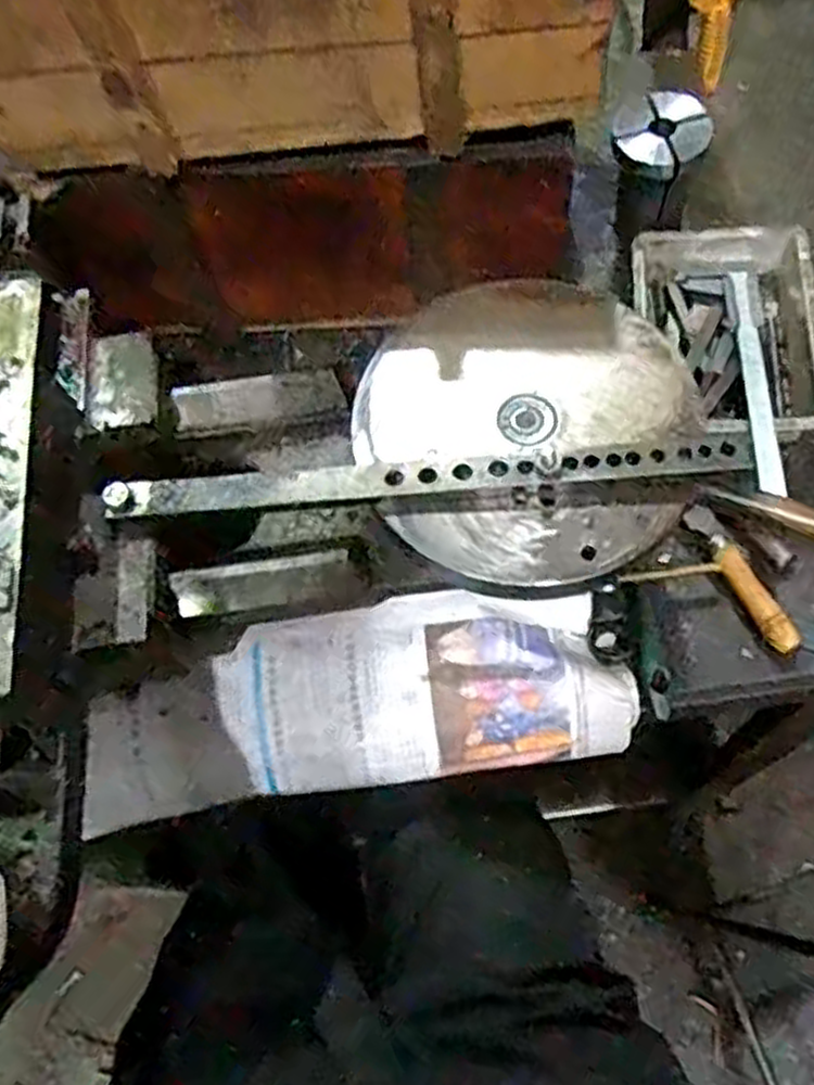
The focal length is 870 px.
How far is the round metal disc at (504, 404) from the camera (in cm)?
48.0
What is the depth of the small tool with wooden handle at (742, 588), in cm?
56.1
